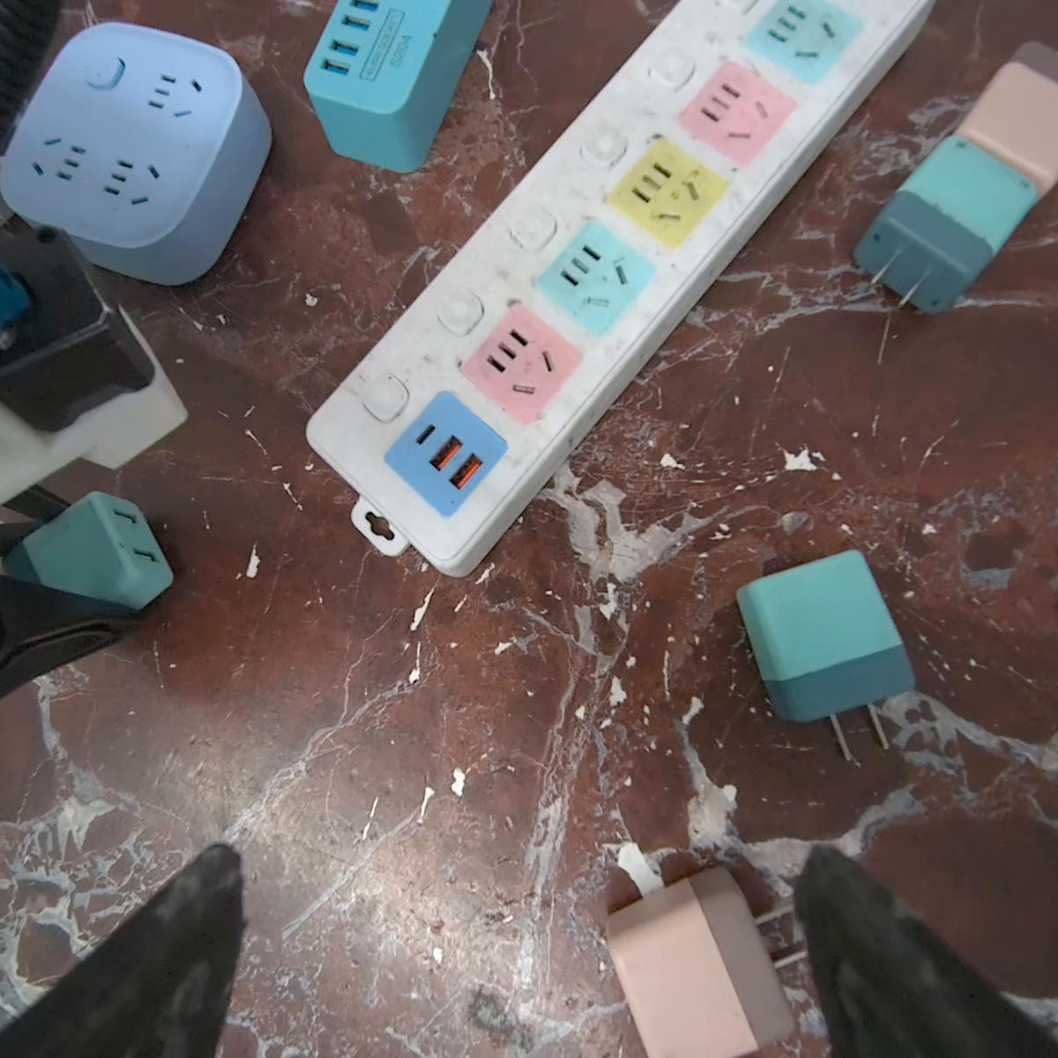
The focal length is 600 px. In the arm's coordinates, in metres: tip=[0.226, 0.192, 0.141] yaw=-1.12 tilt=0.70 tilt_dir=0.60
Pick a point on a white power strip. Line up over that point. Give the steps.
White power strip: pixel (613, 302)
Where the gripper would land: (549, 761)
Offset right in the image ≈ 0.028 m
Offset up in the image ≈ 0.156 m
Image right, in the arm's axes = (cos(yaw), sin(yaw)) = (cos(-1.12), sin(-1.12)) = (0.436, -0.900)
Image up, in the arm's axes = (-sin(yaw), cos(yaw)) = (0.900, 0.436)
Move = offset right × image right + offset up × image up = 0.028 × (0.436, -0.900) + 0.156 × (0.900, 0.436) = (0.153, 0.043) m
New position = tip + move = (0.226, 0.192) + (0.153, 0.043) = (0.379, 0.235) m
Distance to move = √(0.153² + 0.043²) = 0.159 m
Lined up before moving (within 0.02 m)? 0.159 ≥ 0.02, so no
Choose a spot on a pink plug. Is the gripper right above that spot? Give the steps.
Pink plug: pixel (692, 962)
Where the gripper would land: (549, 761)
Offset right in the image ≈ 0.045 m
Offset up in the image ≈ -0.053 m
Image right, in the arm's axes = (cos(yaw), sin(yaw)) = (cos(-1.12), sin(-1.12)) = (0.436, -0.900)
Image up, in the arm's axes = (-sin(yaw), cos(yaw)) = (0.900, 0.436)
Move = offset right × image right + offset up × image up = 0.045 × (0.436, -0.900) + (-0.053) × (0.900, 0.436) = (-0.028, -0.064) m
New position = tip + move = (0.226, 0.192) + (-0.028, -0.064) = (0.198, 0.128) m
Distance to move = √((-0.028)² + (-0.064)²) = 0.070 m
Lined up (within 0.02 m)? 0.070 ≥ 0.02, so no
